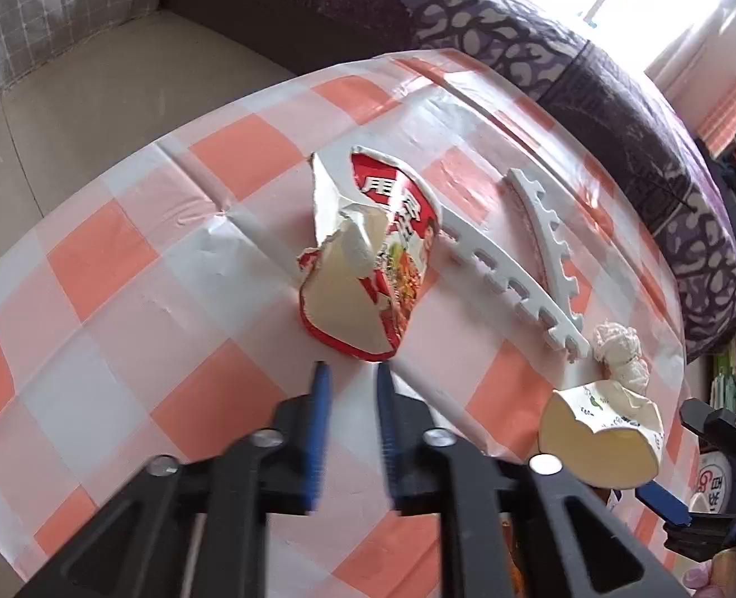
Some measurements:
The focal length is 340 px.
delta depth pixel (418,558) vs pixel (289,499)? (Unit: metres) The camera's distance to pixel (418,558) is greater than its distance to pixel (289,499) by 0.074 m.
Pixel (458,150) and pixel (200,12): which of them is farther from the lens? Of the two, pixel (458,150) and pixel (200,12), the farther is pixel (200,12).
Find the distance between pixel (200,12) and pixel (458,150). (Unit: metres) The vector from pixel (200,12) to pixel (458,150) has a length of 0.909 m.
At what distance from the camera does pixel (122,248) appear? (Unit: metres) Pixel (122,248) lies at roughly 0.148 m from the camera.
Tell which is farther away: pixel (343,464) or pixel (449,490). Of pixel (343,464) and pixel (449,490), the more remote from the camera is pixel (343,464).
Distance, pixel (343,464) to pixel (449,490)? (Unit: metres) The segment joining pixel (343,464) and pixel (449,490) has a length of 0.096 m.
